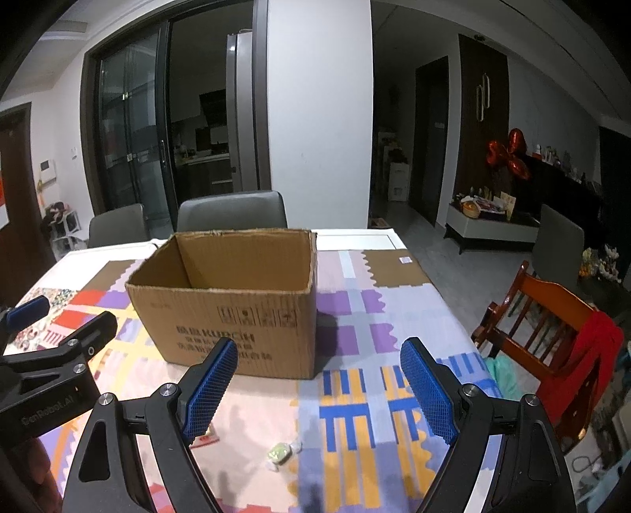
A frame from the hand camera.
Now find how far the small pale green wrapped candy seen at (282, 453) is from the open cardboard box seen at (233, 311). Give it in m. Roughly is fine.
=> 0.17 metres
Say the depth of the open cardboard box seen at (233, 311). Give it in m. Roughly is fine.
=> 0.23 metres
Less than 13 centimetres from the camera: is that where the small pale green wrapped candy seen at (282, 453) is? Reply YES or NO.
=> NO
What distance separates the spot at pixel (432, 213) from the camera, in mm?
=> 2728 millimetres
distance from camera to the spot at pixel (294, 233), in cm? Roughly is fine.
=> 34 centimetres
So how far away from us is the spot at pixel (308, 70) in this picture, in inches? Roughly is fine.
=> 39 inches
